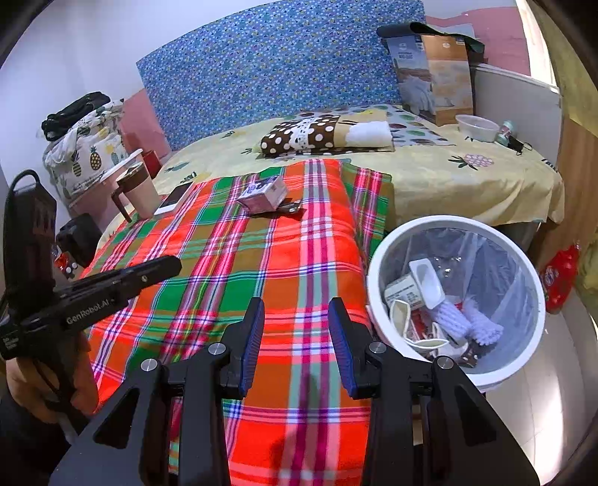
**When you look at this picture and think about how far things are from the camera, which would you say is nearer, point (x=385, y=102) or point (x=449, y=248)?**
point (x=449, y=248)

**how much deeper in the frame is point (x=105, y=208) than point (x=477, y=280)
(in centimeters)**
66.4 centimeters

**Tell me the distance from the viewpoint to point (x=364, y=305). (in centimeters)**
22.7 centimeters

